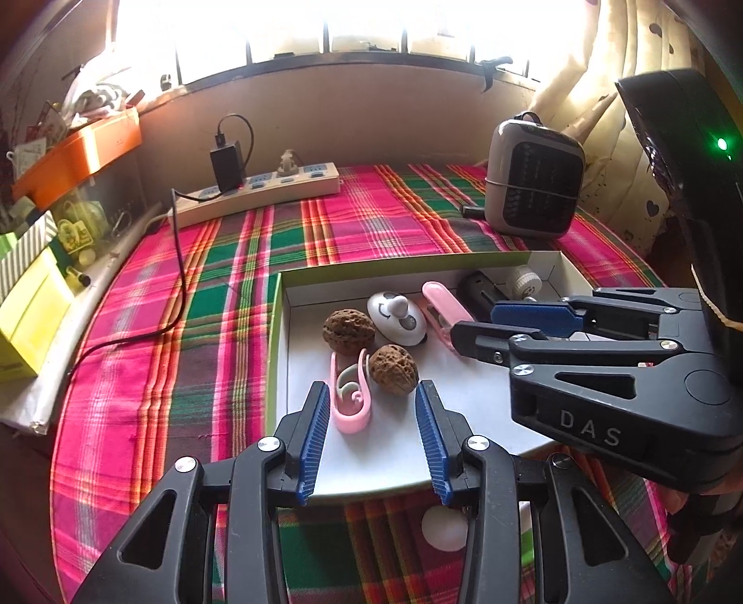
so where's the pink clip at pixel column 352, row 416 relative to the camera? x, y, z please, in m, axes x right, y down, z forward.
-0.010, 0.050, 0.137
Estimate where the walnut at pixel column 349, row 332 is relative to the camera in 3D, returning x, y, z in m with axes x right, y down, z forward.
-0.013, 0.009, 0.167
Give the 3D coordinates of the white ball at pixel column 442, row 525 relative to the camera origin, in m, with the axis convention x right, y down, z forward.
0.031, 0.091, 0.097
